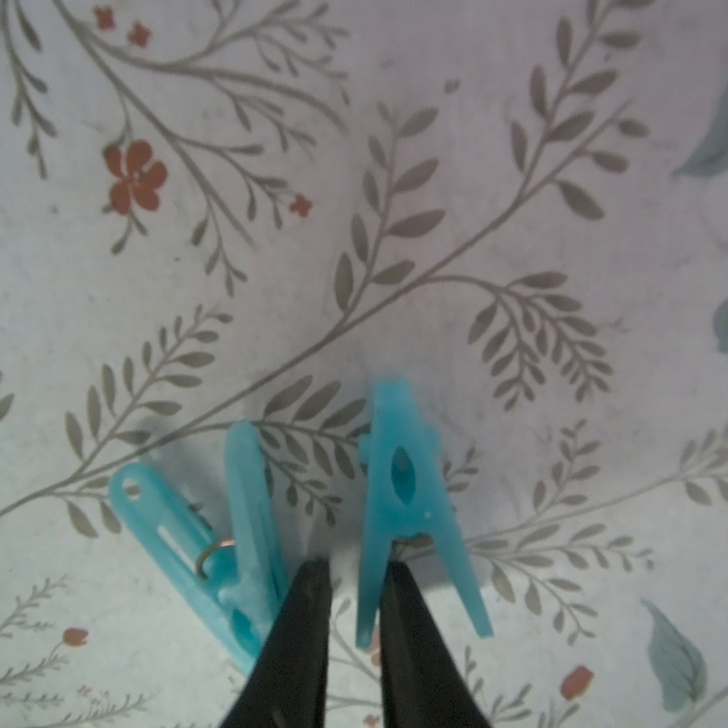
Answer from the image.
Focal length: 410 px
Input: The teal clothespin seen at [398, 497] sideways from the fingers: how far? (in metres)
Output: 0.01 right
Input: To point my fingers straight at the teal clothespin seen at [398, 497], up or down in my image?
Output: up
